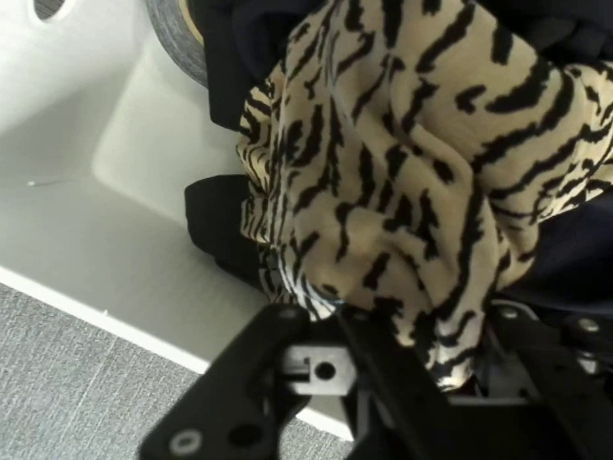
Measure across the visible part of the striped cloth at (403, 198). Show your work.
Real size: about 7.9 cm
Opposite edges: (348, 304), (496, 19)
Size in pixels = sqrt((496 - 348)^2 + (304 - 19)^2) = 321 px
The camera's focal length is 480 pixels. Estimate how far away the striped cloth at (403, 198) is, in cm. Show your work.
Depth = focal length * real size / size in pixels = 480 * 7.9 / 321 = 11.8 cm
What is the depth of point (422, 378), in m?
0.09
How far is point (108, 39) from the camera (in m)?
0.30
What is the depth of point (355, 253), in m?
0.13
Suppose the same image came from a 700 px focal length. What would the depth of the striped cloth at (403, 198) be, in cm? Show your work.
Depth = focal length * real size / size in pixels = 700 * 7.9 / 321 = 17.2 cm
